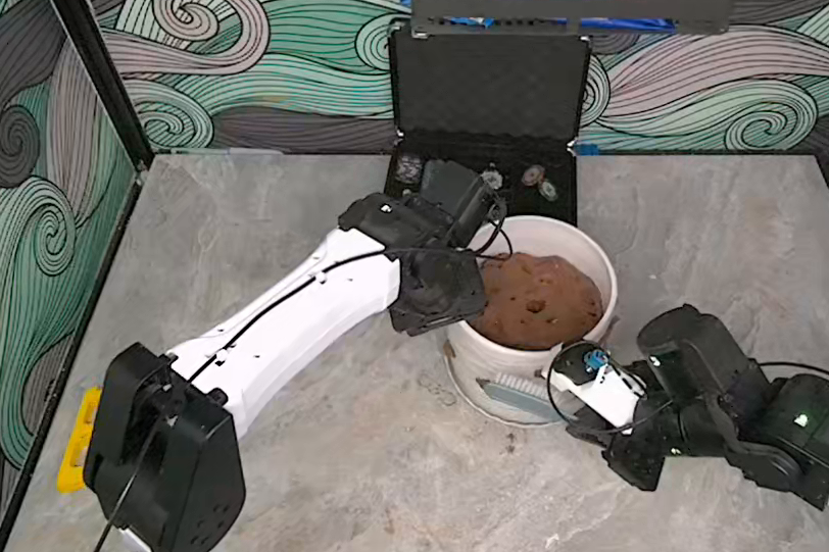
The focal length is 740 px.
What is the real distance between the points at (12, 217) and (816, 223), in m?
1.13
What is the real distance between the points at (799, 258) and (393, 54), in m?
0.68
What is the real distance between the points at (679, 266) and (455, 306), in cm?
46.0
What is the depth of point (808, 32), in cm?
110.3
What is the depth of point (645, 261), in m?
1.10
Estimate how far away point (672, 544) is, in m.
0.84
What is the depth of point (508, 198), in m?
1.15
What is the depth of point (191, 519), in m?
0.46
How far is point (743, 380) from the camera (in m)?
0.57
